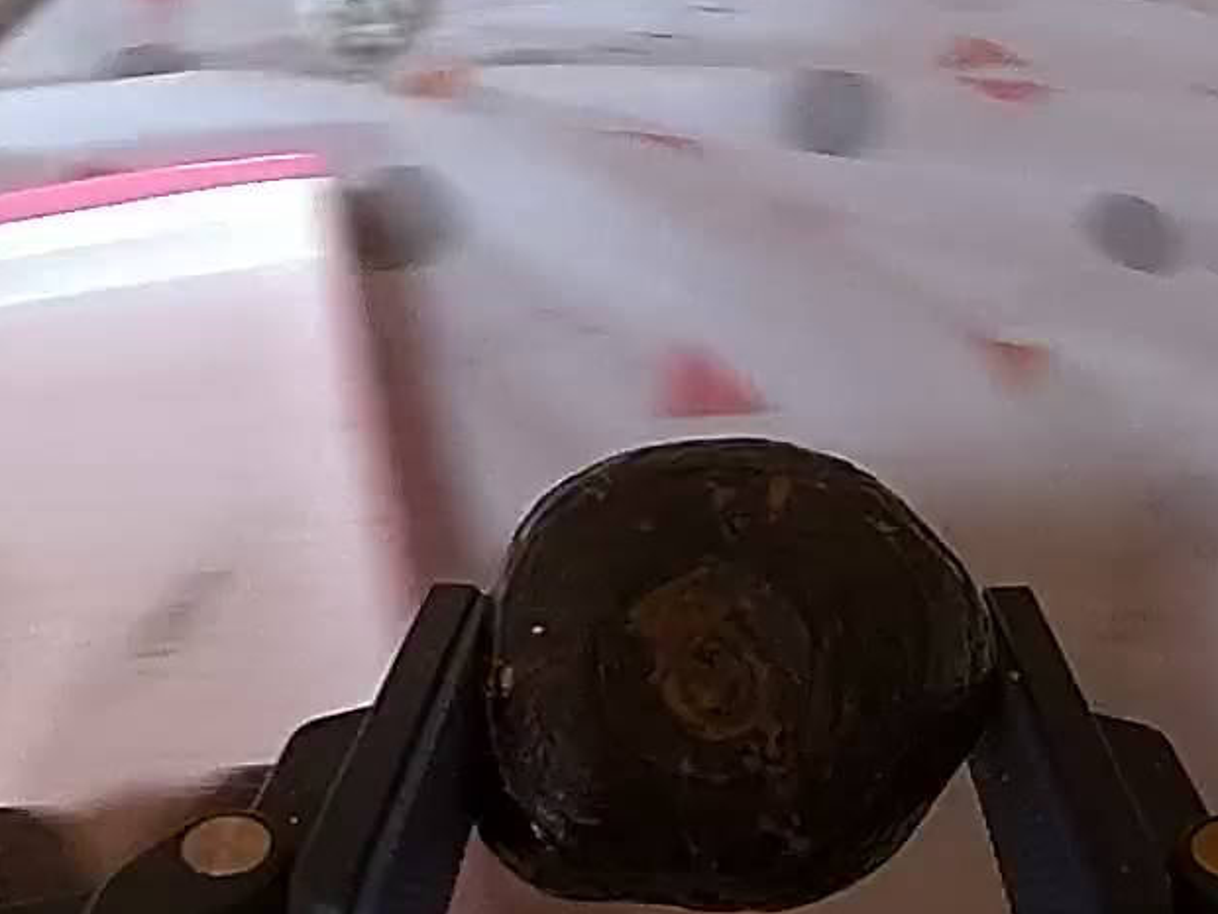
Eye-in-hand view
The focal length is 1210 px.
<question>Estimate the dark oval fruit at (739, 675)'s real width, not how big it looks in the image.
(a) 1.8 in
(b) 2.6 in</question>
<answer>(a) 1.8 in</answer>
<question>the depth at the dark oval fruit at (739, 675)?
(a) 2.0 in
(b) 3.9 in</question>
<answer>(b) 3.9 in</answer>
